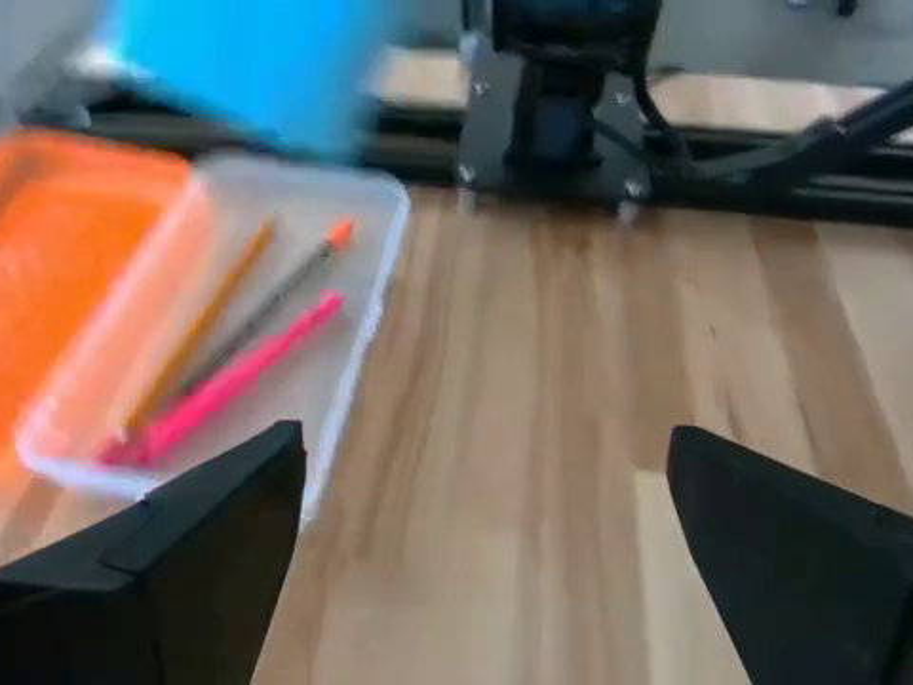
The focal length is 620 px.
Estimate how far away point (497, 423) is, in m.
0.313
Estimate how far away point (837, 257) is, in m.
0.391
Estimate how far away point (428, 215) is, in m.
0.412
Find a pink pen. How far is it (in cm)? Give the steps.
Position in the image: (177, 425)
Opposite edges: (118, 463), (343, 304)
Span in pixels = sqrt((343 - 118)**2 + (463 - 304)**2) = 276 px
True span ~ 14.2 cm
Distance from the camera = focal length * true span / span in pixels = 620 * 14.2 / 276 = 31.9 cm
